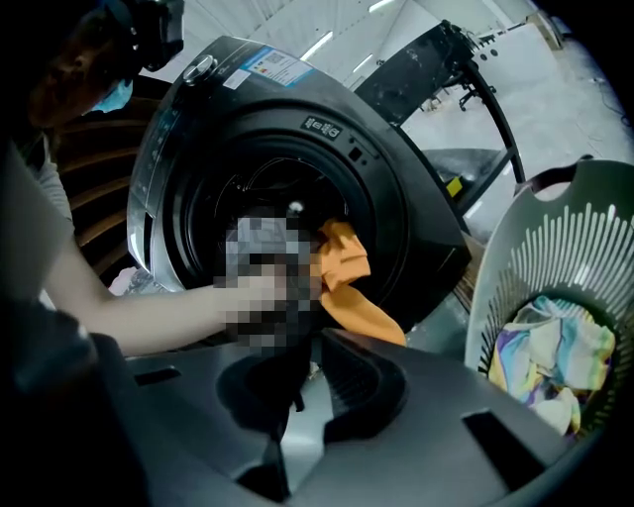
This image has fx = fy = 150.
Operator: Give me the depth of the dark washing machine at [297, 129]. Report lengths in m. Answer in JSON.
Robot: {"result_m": 0.184}
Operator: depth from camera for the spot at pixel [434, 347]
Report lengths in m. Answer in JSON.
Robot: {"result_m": 0.310}
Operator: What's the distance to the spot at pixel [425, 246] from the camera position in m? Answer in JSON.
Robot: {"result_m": 0.276}
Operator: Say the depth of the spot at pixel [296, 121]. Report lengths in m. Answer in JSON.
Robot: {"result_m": 0.177}
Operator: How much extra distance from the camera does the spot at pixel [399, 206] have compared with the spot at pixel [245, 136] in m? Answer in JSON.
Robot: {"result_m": 0.059}
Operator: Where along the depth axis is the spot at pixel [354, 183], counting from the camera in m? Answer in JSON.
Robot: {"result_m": 0.226}
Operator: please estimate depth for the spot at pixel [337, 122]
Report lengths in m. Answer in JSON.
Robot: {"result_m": 0.180}
